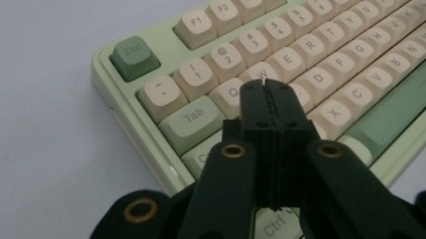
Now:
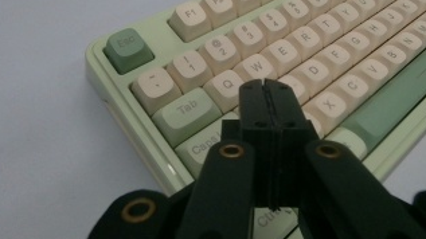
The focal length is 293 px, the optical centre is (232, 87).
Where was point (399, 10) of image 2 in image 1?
[403, 17]
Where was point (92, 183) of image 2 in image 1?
[98, 190]
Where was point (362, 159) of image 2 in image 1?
[367, 166]
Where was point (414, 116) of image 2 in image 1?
[418, 124]
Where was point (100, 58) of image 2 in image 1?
[106, 66]
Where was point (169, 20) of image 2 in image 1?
[175, 28]
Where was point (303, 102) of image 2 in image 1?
[308, 110]
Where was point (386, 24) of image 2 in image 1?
[389, 32]
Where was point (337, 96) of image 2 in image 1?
[342, 104]
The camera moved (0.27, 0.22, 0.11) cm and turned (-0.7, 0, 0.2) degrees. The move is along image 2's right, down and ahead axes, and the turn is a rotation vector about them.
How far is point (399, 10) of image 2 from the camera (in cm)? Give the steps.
Match in image 1: (403, 17)
Lens distortion: small
With the camera's turn undone = (403, 17) rotated by (0.7, 0, -0.2) degrees = (403, 13)
Parallax in x = 403 - 399 = 4 px, too small to triangulate
Estimated depth ~ 19.1 cm
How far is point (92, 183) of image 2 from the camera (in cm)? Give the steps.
Match in image 1: (98, 190)
Lens distortion: small
With the camera's turn undone = (98, 190) rotated by (0.7, 0, -0.2) degrees = (99, 186)
Parallax in x = 99 - 92 = 7 px, too small to triangulate
Estimated depth ~ 13.9 cm
